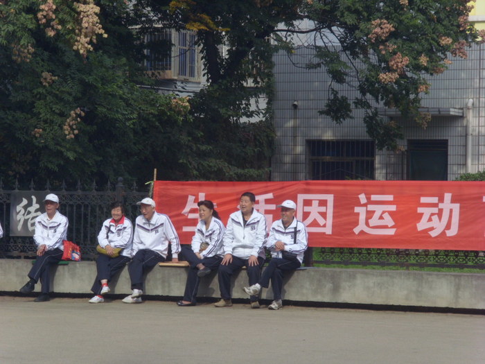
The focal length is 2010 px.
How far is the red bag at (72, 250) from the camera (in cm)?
2546.7
